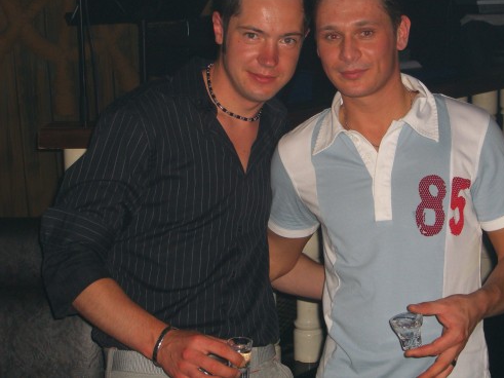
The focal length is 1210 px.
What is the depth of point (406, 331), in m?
1.923
